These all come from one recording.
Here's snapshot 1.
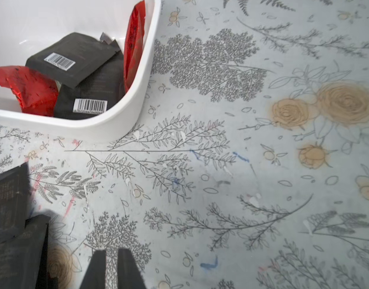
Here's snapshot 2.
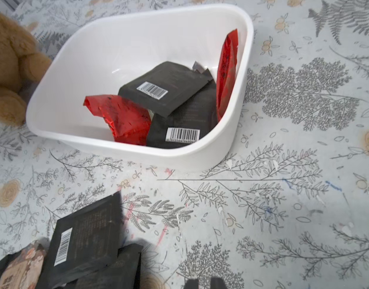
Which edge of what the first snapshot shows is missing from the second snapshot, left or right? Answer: right
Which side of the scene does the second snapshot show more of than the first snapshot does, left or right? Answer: left
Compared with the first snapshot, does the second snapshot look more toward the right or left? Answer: left
